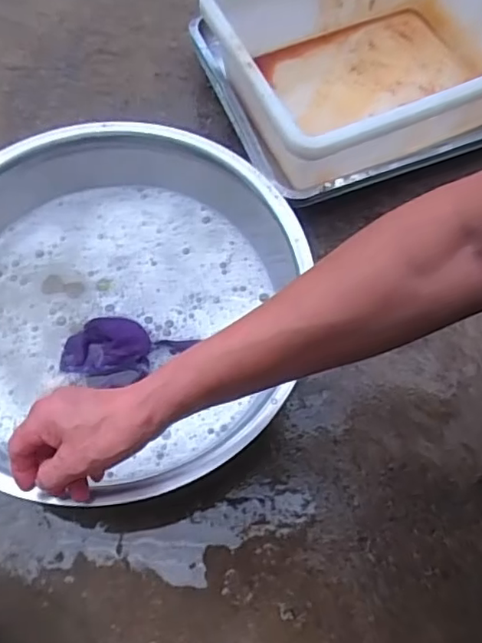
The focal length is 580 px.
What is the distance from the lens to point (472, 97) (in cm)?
66.2

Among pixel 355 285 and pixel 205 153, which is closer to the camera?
pixel 355 285

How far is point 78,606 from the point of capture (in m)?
0.554

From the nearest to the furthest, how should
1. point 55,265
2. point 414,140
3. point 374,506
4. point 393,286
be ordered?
1. point 393,286
2. point 374,506
3. point 55,265
4. point 414,140

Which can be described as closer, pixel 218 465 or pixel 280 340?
pixel 280 340

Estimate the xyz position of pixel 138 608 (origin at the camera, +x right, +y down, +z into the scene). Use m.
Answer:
(-0.099, 0.276, 0.550)

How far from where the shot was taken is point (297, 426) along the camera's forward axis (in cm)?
62.4

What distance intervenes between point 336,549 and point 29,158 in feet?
1.731

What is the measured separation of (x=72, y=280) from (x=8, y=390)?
0.138 meters

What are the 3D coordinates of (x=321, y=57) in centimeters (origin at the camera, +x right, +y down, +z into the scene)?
(11.1, -36.0, 81.4)

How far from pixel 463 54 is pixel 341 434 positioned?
0.541 m

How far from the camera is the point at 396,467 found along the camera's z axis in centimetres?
61.3

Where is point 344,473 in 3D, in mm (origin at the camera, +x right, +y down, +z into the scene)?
(109, 160, 609)

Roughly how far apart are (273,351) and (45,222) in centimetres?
40.9

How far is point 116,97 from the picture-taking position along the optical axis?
825mm

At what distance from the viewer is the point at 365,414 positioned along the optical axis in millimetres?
635

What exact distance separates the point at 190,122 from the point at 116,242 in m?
0.237

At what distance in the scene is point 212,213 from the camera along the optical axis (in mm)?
686

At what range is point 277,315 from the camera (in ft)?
1.279

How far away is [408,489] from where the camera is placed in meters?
0.600

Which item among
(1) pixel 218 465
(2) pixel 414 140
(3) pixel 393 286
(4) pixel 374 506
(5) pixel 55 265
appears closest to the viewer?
(3) pixel 393 286

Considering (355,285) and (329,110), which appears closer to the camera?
(355,285)

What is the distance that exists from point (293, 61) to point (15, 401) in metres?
0.580
